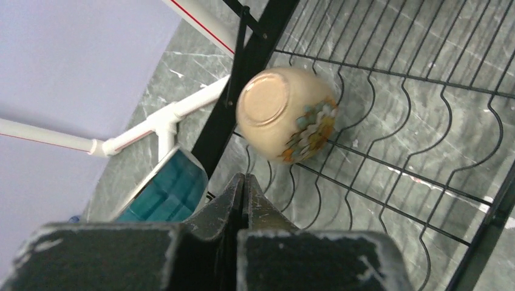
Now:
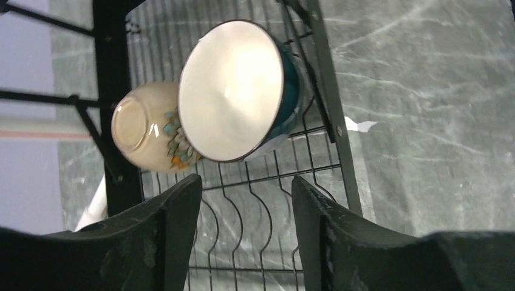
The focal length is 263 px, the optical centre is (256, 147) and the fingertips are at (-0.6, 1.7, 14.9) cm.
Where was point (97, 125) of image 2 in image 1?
[244, 43]
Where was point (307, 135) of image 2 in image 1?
[433, 186]
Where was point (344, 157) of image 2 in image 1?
[487, 245]
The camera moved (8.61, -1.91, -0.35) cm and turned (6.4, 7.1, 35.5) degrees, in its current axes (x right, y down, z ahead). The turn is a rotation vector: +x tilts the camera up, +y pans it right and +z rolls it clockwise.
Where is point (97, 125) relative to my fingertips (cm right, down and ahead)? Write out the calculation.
Same point in image 1: (244, 43)
Lens distortion: small
With the camera's turn undone = (244, 43) rotated by (-6.4, -7.1, -35.5) degrees = (164, 107)
Disparity in x = 164 - 97 = 67 px
Pixels from centre = 164 - 256 = -92 px
Depth = (focal length · move right - pixels from centre · move ahead) / disparity = (263 · 8.61 - (-92) · (-0.35)) / 67 = (2264.43 - 32.2) / 67 = 2232.23 / 67 = 33.3 cm
Right of the camera ≈ -20.4 cm
Down from the camera ≈ -2.8 cm
From the fingertips = (right, down, depth) - fingertips = (-20.4, -2.8, 33.3) - (-0.6, 1.7, 14.9) = (-19.8, -4.5, 18.4) cm
Between the fingers? no
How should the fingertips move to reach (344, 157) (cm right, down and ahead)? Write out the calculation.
Same point in image 1: (487, 245)
Lens distortion: small
With the camera's turn undone = (487, 245) rotated by (-6.4, -7.1, -35.5) degrees = (459, 133)
Disparity in x = 459 - 344 = 115 px
Pixels from centre = 459 - 256 = 203 px
Depth = (focal length · move right - pixels from centre · move ahead) / disparity = (263 · 8.61 - 203 · (-0.35)) / 115 = (2264.43 - (-71.05)) / 115 = 2335.48 / 115 = 20.3 cm
Right of the camera = (x - centre x) · depth / focal length = (344 - 256) · 20.3 / 263 = 6.8 cm
Down from the camera = (y - centre y) · depth / focal length = (157 - 147) · 20.3 / 263 = 0.8 cm
From the fingertips = (right, down, depth) - fingertips = (6.8, 0.8, 20.3) - (-0.6, 1.7, 14.9) = (7.4, -0.9, 5.4) cm
Between the fingers? no
